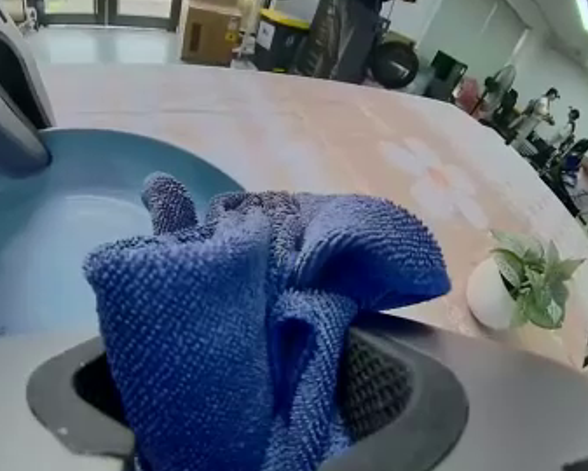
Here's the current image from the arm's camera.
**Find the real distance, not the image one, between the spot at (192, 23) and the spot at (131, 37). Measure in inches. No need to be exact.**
34 inches

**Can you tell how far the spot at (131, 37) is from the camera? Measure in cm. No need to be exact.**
182 centimetres

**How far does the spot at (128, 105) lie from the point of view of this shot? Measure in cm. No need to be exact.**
22 centimetres

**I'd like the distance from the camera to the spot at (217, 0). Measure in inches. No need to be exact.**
68 inches

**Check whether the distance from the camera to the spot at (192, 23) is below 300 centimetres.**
yes

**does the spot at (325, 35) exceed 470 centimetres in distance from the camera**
no

